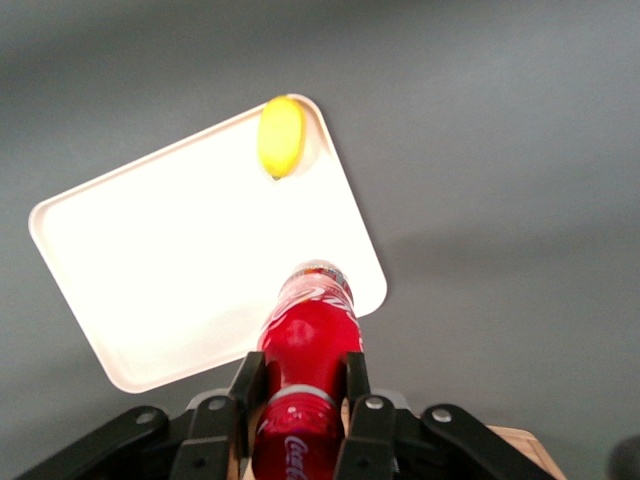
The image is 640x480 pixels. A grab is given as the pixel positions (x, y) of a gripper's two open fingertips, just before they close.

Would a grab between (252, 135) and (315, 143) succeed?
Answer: Yes

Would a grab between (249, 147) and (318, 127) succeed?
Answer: Yes

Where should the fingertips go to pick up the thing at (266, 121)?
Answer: [[251, 139], [316, 142]]

